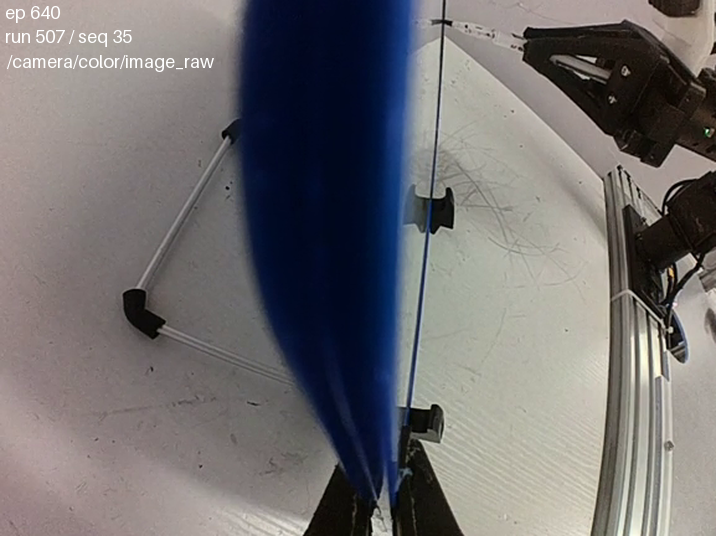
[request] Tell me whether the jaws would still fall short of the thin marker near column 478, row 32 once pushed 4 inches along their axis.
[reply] Yes
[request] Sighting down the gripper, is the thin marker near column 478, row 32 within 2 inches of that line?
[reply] No
